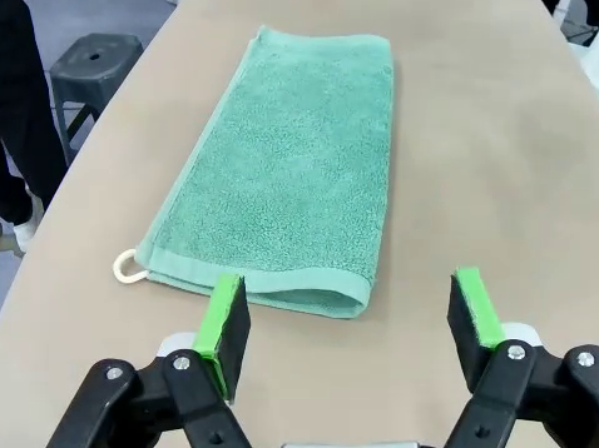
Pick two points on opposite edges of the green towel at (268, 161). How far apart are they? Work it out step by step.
Real size ≈ 17.9 cm
Edges: (194, 148), (388, 182)
Size in pixels = √((388 - 194)² + (182 - 148)²) = 197 px
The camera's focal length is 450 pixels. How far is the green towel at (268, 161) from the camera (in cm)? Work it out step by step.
Depth = focal length × real size / size in pixels = 450 × 17.9 / 197 = 40.9 cm
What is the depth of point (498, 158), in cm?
44.6
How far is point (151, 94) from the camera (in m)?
0.454
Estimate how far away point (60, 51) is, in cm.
196.1
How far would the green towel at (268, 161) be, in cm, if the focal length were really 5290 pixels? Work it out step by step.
Depth = focal length × real size / size in pixels = 5290 × 17.9 / 197 = 480.7 cm
